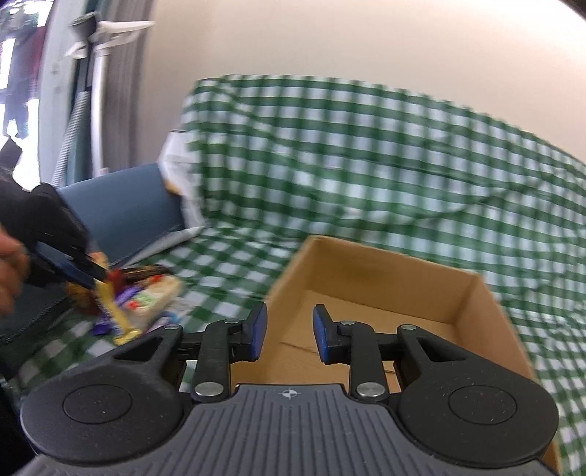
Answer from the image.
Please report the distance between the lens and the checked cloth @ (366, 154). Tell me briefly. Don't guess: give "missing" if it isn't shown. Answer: Its depth is about 59.7 centimetres.
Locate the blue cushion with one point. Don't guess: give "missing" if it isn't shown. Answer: (125, 209)
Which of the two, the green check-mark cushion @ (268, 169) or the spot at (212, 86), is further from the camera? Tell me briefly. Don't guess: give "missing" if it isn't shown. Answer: missing
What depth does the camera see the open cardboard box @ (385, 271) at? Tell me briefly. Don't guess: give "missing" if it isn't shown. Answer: Approximately 39.9 centimetres.
